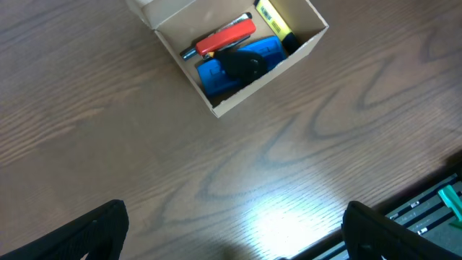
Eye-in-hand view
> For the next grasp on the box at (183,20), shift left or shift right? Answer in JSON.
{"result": "left"}
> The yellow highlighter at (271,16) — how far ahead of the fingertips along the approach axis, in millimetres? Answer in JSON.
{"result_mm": 362}
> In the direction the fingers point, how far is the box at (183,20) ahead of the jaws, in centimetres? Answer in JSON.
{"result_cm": 29.7}
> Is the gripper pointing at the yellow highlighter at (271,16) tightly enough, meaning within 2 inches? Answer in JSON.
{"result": false}
